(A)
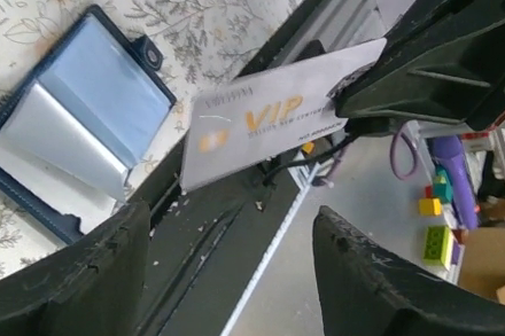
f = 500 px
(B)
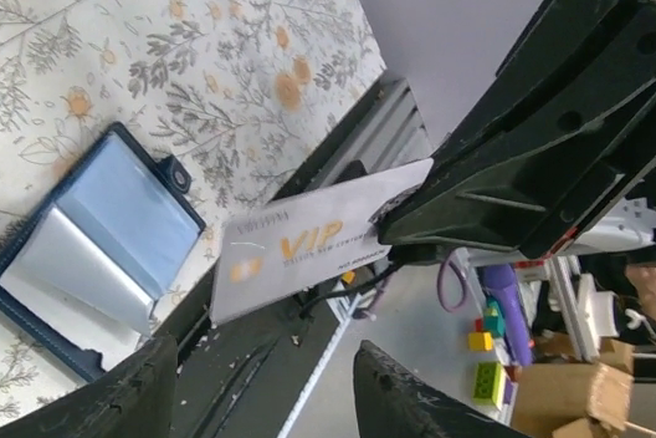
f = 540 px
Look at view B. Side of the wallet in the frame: left.
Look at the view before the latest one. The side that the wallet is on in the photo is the left.
